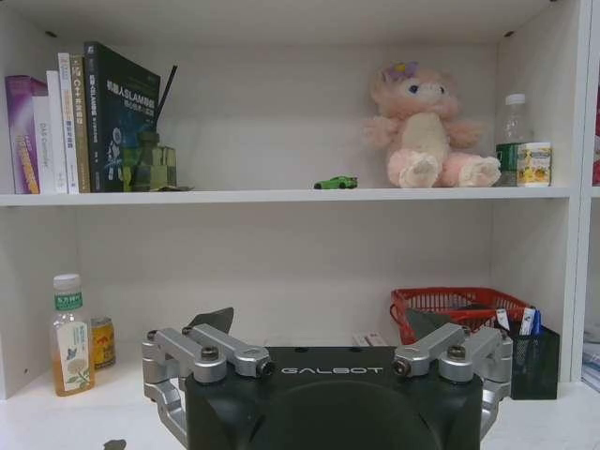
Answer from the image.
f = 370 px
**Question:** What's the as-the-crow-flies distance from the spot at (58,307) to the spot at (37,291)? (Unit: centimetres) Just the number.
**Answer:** 11.5

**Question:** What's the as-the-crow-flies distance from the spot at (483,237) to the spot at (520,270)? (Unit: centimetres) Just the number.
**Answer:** 12.9

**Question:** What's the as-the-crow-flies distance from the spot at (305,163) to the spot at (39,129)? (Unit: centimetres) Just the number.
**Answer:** 50.2

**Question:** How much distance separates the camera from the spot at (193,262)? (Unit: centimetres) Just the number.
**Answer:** 84.4

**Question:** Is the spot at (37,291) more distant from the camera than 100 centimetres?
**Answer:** No

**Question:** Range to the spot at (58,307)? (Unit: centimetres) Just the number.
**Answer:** 62.2

